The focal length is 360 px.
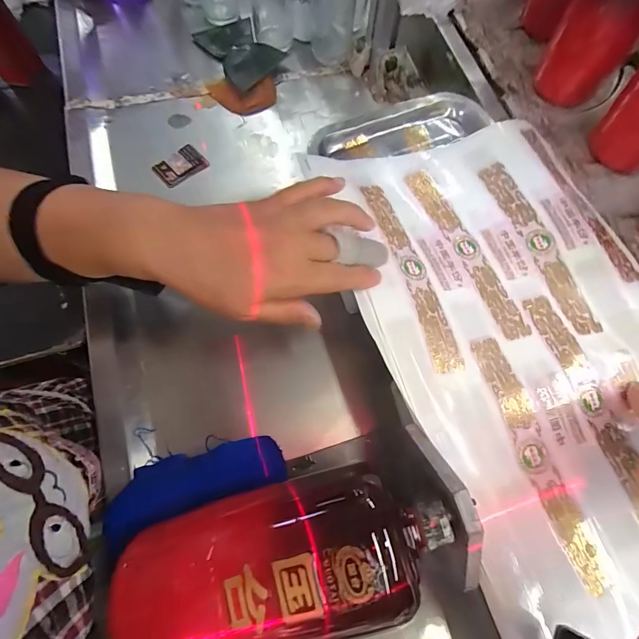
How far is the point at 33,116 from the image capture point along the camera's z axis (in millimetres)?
697

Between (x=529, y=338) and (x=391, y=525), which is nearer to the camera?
(x=391, y=525)

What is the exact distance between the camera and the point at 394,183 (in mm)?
357

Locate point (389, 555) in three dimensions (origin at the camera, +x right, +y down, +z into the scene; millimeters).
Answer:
(38, 127, 196)

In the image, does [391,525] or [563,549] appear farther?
[563,549]

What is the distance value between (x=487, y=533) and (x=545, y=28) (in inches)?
22.83

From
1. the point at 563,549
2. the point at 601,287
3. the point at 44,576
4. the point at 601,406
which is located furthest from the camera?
the point at 601,287

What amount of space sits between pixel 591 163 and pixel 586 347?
0.243 metres

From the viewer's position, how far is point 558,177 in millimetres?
370

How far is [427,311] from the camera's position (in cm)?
30.2

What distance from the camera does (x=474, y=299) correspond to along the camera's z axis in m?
0.322

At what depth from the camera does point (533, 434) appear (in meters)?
0.280

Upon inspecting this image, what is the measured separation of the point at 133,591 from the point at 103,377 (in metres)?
0.286

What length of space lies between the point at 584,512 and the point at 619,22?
0.462 meters

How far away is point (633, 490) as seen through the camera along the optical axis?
0.912 ft

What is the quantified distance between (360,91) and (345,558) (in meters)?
0.510

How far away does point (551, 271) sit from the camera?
0.338m

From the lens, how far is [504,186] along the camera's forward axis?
36.7 cm

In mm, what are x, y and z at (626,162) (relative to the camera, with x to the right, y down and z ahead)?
(337, -173, 401)

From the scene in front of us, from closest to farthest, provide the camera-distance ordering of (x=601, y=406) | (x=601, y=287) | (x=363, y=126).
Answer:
(x=601, y=406) → (x=601, y=287) → (x=363, y=126)

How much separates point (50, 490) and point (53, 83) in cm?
74.2

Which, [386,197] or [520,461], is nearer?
[520,461]

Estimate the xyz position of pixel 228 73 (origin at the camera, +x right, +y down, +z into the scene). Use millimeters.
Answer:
(-113, -309, 457)
